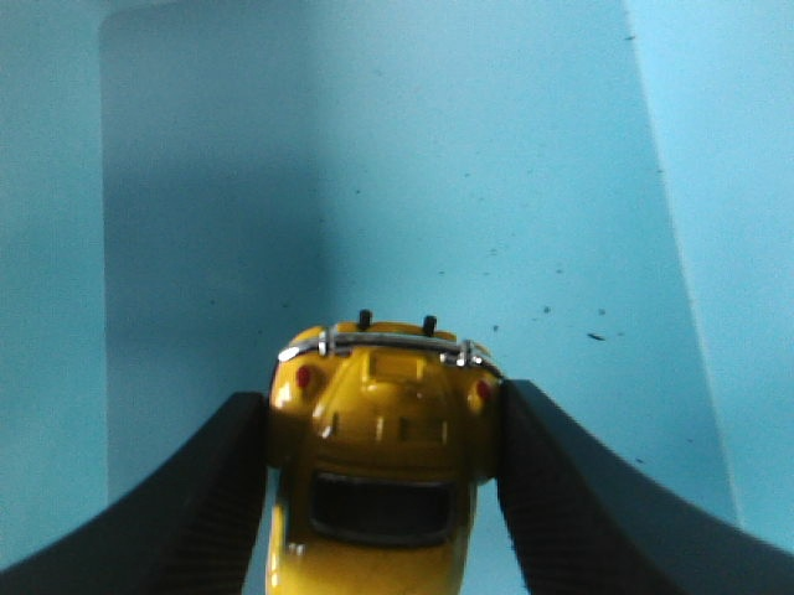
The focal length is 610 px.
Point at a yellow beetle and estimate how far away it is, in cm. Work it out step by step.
Position in the image: (385, 418)
Edges: (267, 450), (495, 460)
Span in the image = sqrt((495 - 267)^2 + (460 - 450)^2) = 228 px
Real span ≈ 4.0 cm
Distance = focal length * real span / span in the image = 610 * 4.0 / 228 = 10.7 cm
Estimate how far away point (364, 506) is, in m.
0.099
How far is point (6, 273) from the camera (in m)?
0.204
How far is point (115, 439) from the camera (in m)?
0.246
